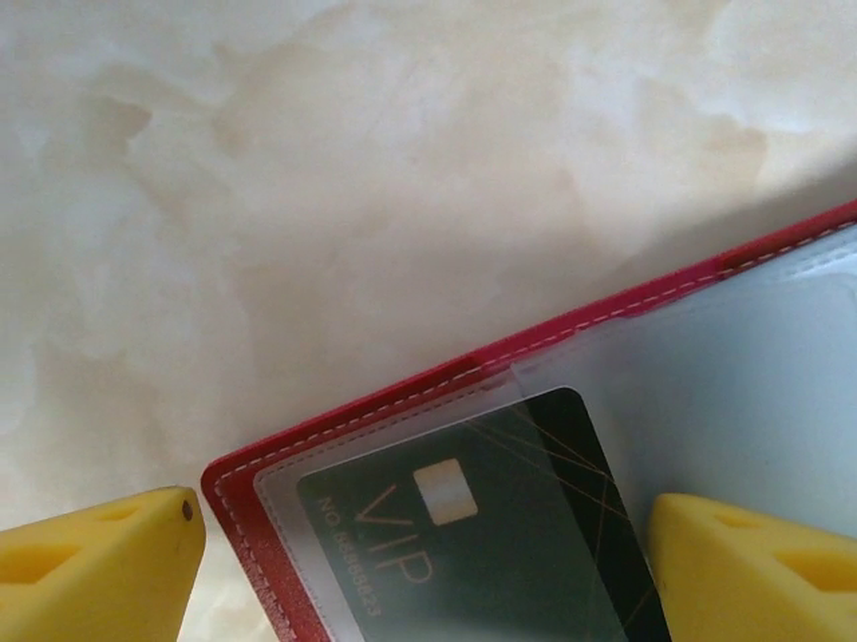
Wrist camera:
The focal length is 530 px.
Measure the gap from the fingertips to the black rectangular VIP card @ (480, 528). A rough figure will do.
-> 0.01 m
